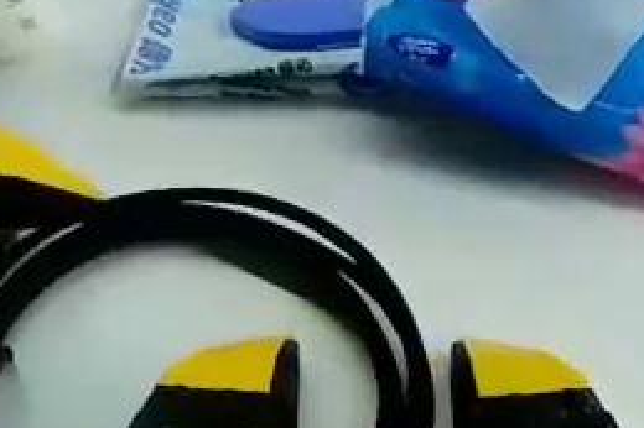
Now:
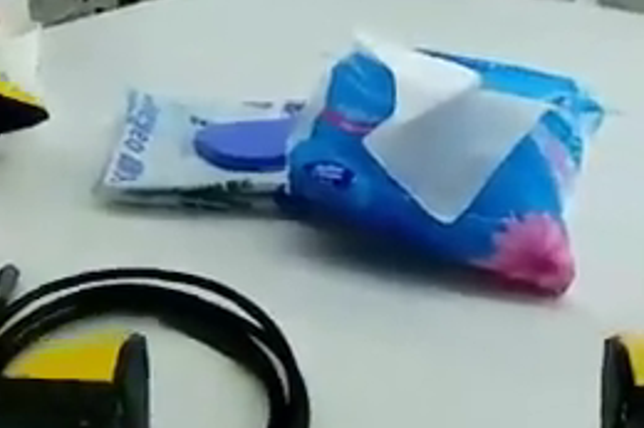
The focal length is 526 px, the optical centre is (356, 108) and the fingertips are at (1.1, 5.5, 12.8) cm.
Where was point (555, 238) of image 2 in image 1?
out of view
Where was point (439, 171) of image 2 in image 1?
[561, 48]
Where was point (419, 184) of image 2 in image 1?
[538, 63]
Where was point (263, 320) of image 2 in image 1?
[357, 253]
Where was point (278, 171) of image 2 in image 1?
[345, 49]
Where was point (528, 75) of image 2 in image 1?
out of view
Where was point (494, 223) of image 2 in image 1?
[624, 114]
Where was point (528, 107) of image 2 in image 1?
out of view
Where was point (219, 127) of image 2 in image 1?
[259, 2]
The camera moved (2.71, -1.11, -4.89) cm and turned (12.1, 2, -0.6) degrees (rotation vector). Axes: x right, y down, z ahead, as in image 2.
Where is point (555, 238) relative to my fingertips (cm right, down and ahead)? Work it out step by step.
Same point in image 1: out of view, so can't triangulate
Estimated depth ≈ 19.8 cm
Right of the camera ≈ 8.1 cm
Down from the camera ≈ 5.3 cm
From the fingertips = (right, down, depth) - fingertips = (8.1, 5.3, 19.8) - (1.1, 5.5, 12.8) = (7.0, -0.2, 7.0) cm
Would the fingertips close on that exact spot? no
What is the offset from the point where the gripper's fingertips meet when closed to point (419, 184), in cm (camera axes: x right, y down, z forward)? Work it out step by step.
Same point in image 1: (538, 63)
Lens distortion: small
With the camera's turn undone = (538, 63) rotated by (-12.1, -2, 0.6) degrees = (518, 176)
Disparity in x = 518 - 419 = 99 px
Pixels from centre = 518 - 356 = 162 px
Depth = (focal length × move right - pixels from centre × move ahead) / disparity = (526 × 2.71 - 162 × (-4.89)) / 99 = (1425.46 - (-792.18)) / 99 = 2217.64 / 99 = 22.4 cm
Right of the camera = (x - centre x) × depth / focal length = (419 - 356) × 22.4 / 526 = 2.7 cm
Down from the camera = (y - centre y) × depth / focal length = (184 - 108) × 22.4 / 526 = 3.2 cm
From the fingertips = (right, down, depth) - fingertips = (2.7, 3.2, 22.4) - (1.1, 5.5, 12.8) = (1.6, -2.3, 9.6) cm
Would the fingertips close on that exact spot? no
